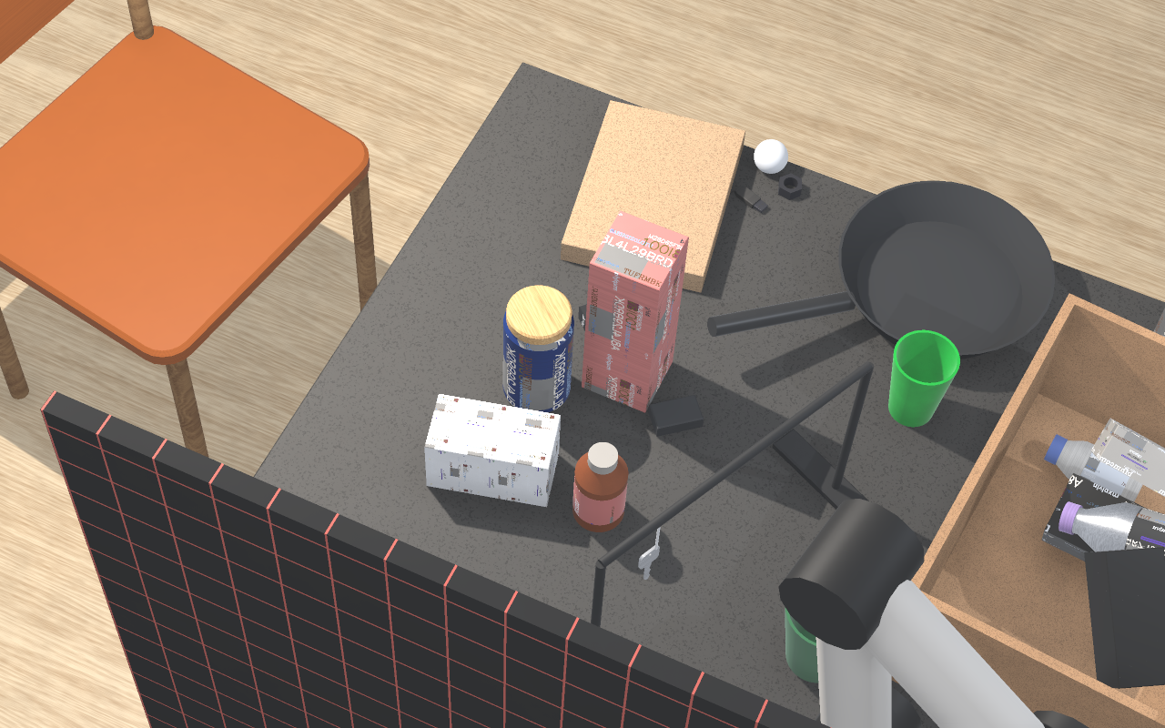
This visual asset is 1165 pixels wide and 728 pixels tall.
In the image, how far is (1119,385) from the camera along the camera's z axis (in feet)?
6.99

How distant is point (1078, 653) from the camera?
2039 mm

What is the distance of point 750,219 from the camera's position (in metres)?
2.33

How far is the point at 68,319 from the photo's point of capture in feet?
10.37

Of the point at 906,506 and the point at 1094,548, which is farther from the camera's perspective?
the point at 906,506

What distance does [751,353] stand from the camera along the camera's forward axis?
2230 mm

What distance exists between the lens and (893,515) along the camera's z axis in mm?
1611

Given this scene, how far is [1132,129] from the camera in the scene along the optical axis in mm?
3456

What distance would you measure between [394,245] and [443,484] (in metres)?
1.20

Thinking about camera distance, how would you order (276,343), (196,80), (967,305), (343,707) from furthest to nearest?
(276,343) > (196,80) > (967,305) > (343,707)

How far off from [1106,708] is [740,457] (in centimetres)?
40.1

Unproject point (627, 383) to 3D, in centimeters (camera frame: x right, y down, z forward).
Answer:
(4.8, 2.1, 215.2)

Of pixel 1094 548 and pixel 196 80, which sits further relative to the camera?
pixel 196 80

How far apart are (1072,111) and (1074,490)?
1.60m

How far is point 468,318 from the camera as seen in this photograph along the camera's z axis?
2242 mm

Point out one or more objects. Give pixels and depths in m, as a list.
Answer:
- pan (931, 270): 2.297 m
- jar (538, 348): 2.070 m

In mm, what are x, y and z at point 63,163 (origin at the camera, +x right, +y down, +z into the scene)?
(-701, -271, 2747)

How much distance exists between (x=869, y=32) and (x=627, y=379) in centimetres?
159.9
